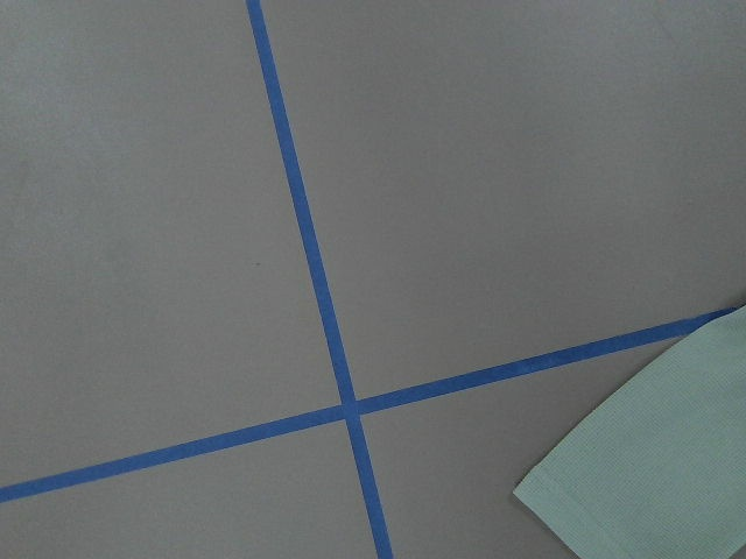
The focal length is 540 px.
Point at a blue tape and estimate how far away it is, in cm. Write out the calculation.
Location: (677, 328)
Opposite edges: (358, 408), (710, 320)
Size in the image = √((710 - 358)² + (408 - 320)²) = 363 px
True size ≈ 24.0 cm
Distance from the camera = focal length · true size / size in the image = 540 · 24.0 / 363 = 35.7 cm
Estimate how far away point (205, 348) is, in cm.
37.4
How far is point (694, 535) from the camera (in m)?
0.340
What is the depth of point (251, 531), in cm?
36.0
